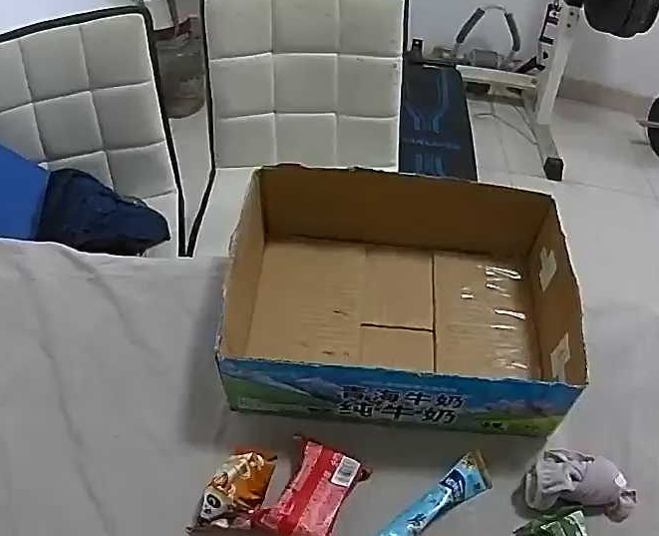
Question: Let me know the depth of the grey cloth near (3, 438).
Answer: 49 cm.

Question: Can you tell how far pixel (133, 516) is from the camera?
Answer: 45 cm.

Question: What is the distance between pixel (343, 128) and the grey cloth near (3, 438), measured point to point?
Answer: 80 cm.

